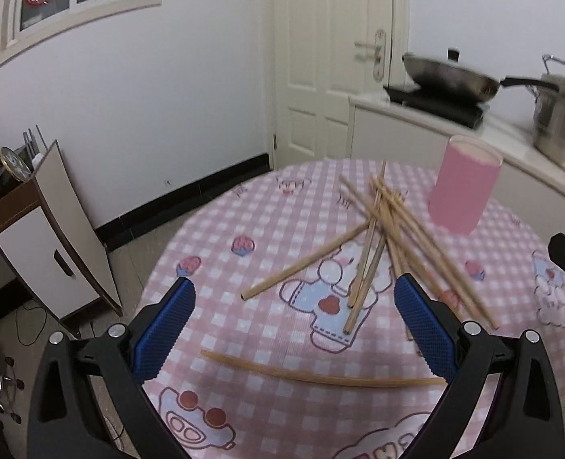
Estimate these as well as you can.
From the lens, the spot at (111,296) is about 89.4 centimeters away.
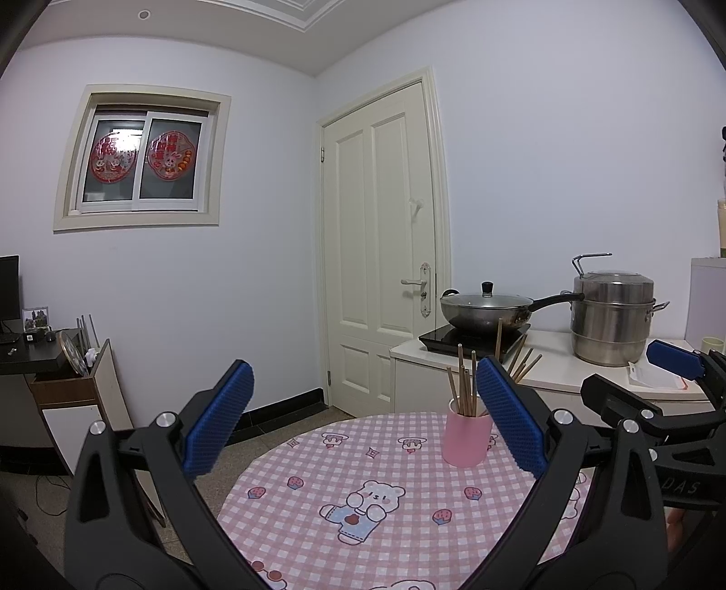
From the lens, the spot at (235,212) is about 150.2 centimeters away.
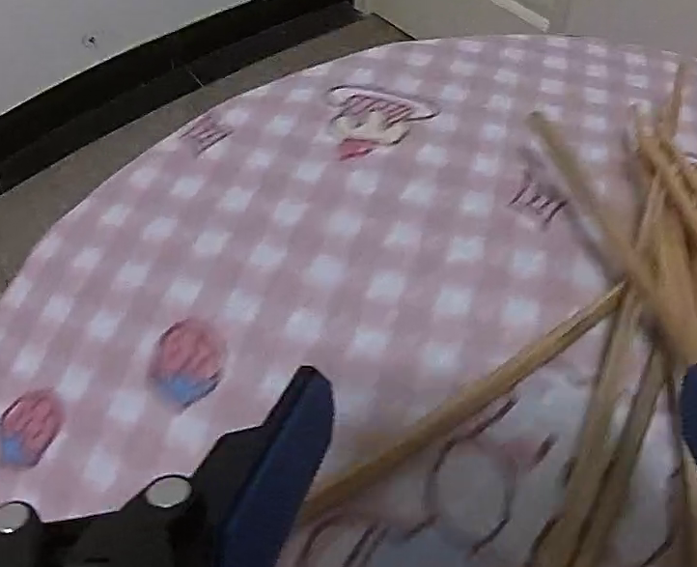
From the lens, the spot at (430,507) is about 16.9 centimeters away.
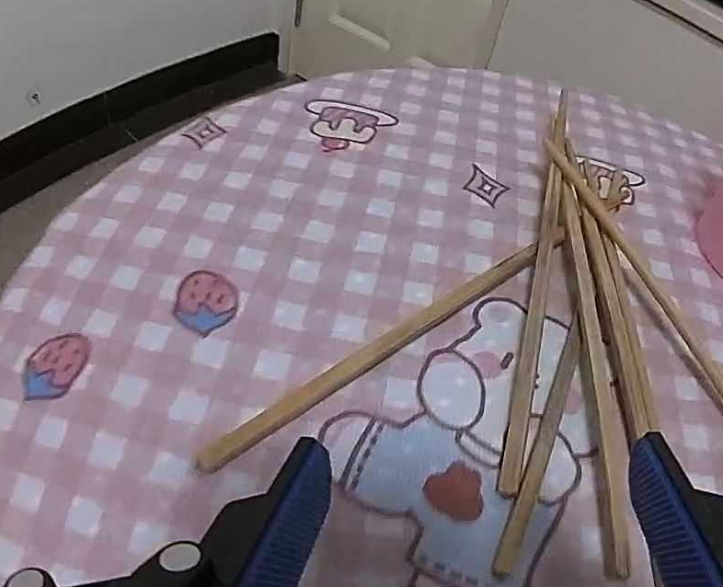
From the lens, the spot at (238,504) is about 9.6 centimeters away.
